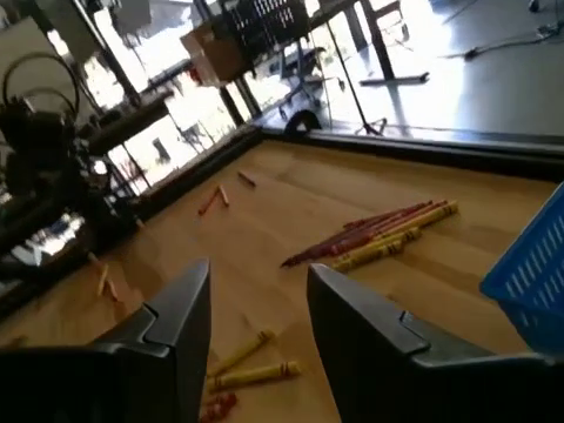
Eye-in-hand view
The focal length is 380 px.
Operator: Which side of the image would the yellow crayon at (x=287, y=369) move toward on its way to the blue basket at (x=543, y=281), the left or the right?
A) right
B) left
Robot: A
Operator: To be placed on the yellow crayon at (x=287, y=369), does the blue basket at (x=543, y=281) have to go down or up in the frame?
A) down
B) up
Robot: A
